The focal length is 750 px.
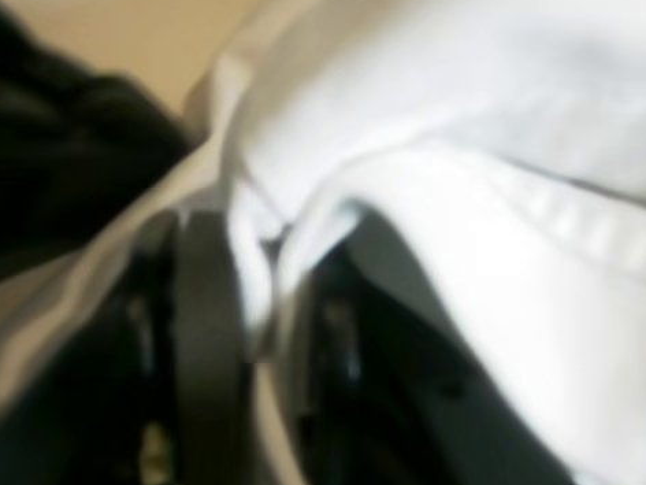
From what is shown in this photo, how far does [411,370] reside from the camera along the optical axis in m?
0.083

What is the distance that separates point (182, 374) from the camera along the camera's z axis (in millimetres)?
93

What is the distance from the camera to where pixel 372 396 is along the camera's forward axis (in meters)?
0.086

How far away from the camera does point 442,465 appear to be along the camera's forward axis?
70 millimetres

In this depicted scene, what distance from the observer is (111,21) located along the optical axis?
0.723 ft

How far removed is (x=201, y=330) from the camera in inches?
3.70

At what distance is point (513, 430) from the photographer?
0.075 meters
